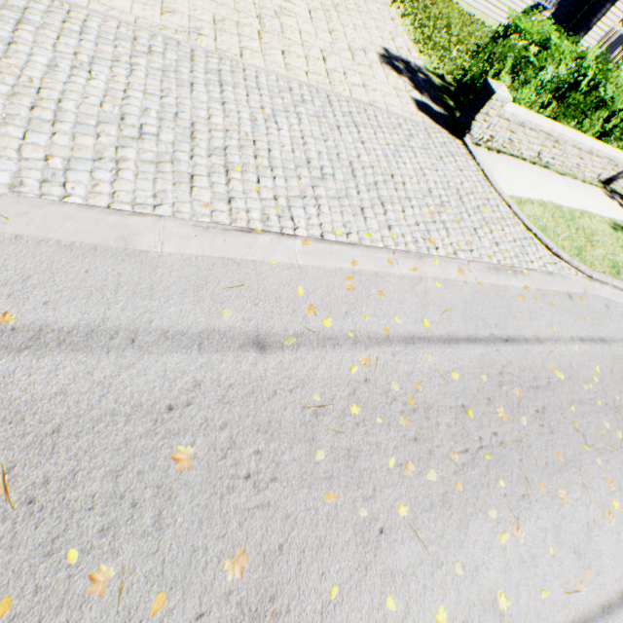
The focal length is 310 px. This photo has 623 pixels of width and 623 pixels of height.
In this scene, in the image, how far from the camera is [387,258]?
12.9 feet

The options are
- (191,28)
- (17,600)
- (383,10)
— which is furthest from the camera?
(383,10)

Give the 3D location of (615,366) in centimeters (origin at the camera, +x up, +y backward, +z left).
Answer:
(-85, -483, -471)

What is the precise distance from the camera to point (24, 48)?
324 cm

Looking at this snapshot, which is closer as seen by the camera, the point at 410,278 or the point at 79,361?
the point at 79,361

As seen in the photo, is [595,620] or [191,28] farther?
[191,28]

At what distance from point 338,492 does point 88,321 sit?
92.4 inches

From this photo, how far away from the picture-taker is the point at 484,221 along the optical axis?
5.23 meters

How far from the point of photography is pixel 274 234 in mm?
3404

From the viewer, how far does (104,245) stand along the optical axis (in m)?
2.66

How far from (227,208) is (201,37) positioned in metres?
3.33

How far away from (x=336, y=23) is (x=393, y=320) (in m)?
7.13

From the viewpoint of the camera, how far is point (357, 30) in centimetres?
704

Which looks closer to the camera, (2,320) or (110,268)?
(2,320)

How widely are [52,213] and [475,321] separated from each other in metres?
4.62

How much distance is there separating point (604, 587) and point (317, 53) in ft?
27.7

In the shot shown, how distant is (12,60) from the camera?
10.1 feet

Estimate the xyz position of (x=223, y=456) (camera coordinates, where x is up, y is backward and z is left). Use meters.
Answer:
(-1.07, -2.30, 0.65)

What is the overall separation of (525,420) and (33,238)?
513cm

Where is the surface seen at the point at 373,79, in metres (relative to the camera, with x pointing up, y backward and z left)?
(4.62, -6.20, -1.23)

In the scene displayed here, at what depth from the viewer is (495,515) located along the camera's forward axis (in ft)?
9.57

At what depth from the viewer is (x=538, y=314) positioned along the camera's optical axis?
466cm

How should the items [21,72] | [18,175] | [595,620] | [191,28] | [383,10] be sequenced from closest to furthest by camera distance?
[18,175]
[595,620]
[21,72]
[191,28]
[383,10]
